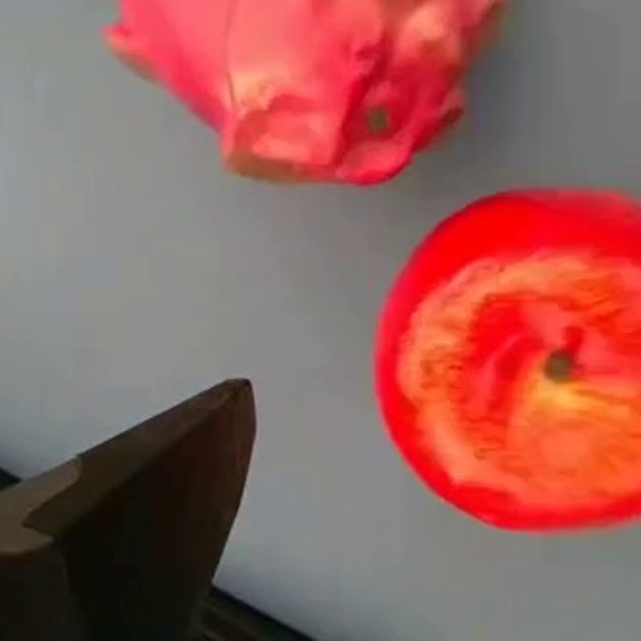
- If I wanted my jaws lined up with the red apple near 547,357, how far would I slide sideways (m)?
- right: 0.017 metres
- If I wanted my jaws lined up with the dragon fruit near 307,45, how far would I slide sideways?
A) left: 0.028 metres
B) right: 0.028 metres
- A
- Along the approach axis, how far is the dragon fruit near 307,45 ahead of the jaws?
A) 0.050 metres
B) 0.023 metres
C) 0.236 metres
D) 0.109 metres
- B
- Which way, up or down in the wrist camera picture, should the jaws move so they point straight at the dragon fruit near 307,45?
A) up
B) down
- A
